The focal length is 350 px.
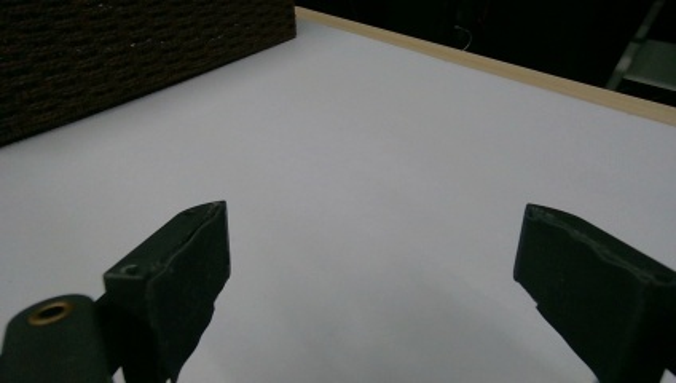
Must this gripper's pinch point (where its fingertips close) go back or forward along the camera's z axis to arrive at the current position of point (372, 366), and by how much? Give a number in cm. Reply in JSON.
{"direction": "forward", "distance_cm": 5.9}

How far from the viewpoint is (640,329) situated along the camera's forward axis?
0.063m

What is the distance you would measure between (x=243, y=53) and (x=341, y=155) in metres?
0.244

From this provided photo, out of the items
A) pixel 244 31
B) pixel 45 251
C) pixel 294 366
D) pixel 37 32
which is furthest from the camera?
pixel 244 31

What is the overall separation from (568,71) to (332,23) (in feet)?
3.819

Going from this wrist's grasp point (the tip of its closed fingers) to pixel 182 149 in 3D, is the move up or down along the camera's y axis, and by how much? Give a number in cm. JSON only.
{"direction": "up", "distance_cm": 4.4}

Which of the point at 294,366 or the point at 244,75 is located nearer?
the point at 294,366

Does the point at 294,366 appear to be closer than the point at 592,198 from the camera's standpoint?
Yes

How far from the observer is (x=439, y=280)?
0.678 feet

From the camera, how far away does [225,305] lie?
197mm

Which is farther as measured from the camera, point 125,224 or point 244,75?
point 244,75

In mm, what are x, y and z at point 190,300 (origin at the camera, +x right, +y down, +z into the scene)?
(-32, 24, 74)

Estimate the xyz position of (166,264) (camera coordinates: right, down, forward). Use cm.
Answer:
(-3.2, 1.4, 6.5)

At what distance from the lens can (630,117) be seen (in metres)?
0.331

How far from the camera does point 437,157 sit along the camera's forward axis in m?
0.295

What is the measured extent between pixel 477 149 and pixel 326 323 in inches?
7.96

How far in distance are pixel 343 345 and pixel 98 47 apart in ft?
1.143

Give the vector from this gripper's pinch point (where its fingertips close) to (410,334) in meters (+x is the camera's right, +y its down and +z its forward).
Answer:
(0.030, 0.069, 0.070)

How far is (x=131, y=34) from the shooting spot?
0.341 metres

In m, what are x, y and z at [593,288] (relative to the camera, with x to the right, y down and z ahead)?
(0.054, 0.020, 0.072)

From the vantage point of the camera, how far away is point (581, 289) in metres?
0.075

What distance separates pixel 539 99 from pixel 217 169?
327 mm

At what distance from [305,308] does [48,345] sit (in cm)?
15.2

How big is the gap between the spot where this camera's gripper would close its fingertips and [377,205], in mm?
143

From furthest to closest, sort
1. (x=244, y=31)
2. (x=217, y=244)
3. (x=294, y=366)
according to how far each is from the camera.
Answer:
(x=244, y=31) → (x=294, y=366) → (x=217, y=244)

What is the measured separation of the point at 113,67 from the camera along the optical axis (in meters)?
0.344

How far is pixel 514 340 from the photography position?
7.04 inches
